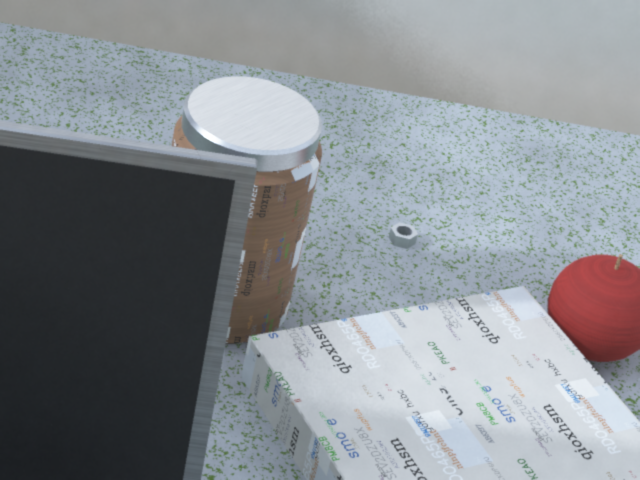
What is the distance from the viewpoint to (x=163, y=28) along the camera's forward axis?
1378mm

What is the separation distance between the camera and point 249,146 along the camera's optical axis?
0.959m

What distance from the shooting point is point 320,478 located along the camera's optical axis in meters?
0.944

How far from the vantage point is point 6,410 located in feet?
2.848

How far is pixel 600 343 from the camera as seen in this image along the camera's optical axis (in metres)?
1.058

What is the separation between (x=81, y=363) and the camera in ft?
2.807

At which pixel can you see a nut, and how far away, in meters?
(403,235), 1.149 meters

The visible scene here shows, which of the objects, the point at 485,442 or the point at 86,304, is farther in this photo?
the point at 485,442

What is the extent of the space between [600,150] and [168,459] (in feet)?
1.741

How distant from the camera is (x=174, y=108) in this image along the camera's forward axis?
4.060 feet

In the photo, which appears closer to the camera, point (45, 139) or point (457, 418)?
point (45, 139)

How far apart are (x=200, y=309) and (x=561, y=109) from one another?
2.078ft

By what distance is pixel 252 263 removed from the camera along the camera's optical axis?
100.0 cm

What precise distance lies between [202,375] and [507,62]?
1.963 feet

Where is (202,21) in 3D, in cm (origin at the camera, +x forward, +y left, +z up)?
(137.3, 9.2, 17.2)

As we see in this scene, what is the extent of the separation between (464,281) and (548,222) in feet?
0.342

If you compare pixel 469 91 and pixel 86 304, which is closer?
pixel 86 304

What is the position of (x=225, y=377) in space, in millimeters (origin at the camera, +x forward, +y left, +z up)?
(1017, 55, -80)
